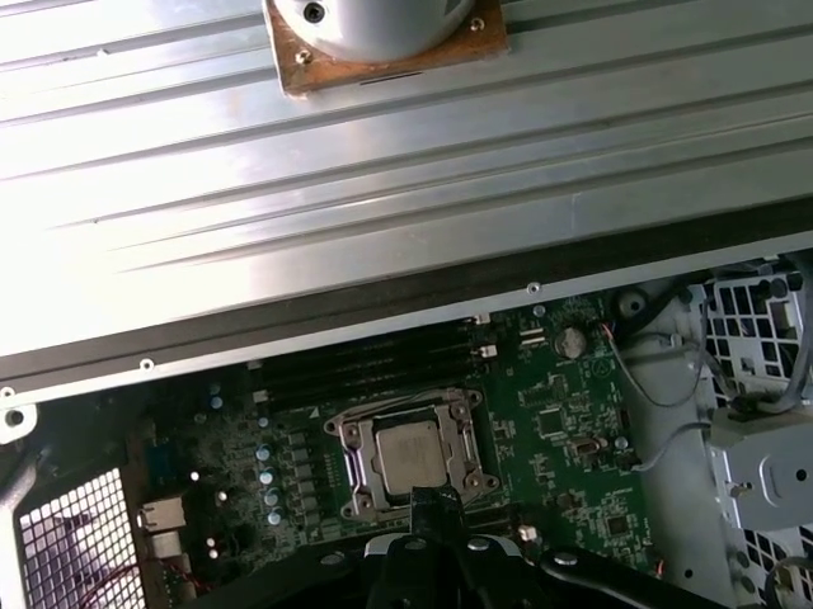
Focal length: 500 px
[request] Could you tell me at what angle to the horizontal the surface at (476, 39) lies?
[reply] Approx. 5 degrees.
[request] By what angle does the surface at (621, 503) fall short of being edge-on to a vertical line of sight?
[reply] Approx. 89 degrees.
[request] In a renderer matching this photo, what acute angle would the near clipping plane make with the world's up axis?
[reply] Approx. 87 degrees.
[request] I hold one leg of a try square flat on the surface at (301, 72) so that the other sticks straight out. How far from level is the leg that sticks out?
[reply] Approx. 87 degrees.
